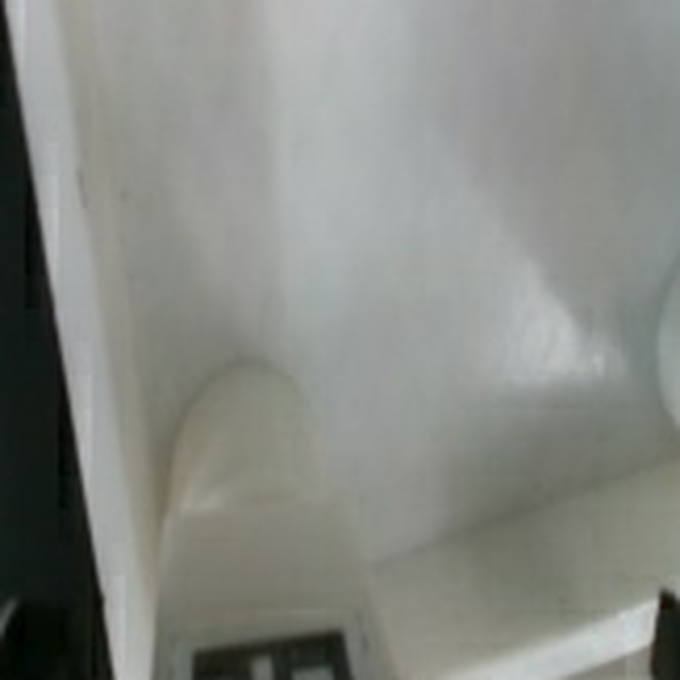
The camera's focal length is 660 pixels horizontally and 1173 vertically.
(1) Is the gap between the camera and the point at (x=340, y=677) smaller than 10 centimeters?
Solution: yep
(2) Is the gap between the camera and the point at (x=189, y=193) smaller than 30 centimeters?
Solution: yep
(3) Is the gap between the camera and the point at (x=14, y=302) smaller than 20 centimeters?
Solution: yep
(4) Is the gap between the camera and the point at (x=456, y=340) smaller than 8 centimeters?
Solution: nope
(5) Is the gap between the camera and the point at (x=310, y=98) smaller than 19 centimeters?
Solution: yep
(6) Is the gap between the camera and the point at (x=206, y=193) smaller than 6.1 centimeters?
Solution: nope
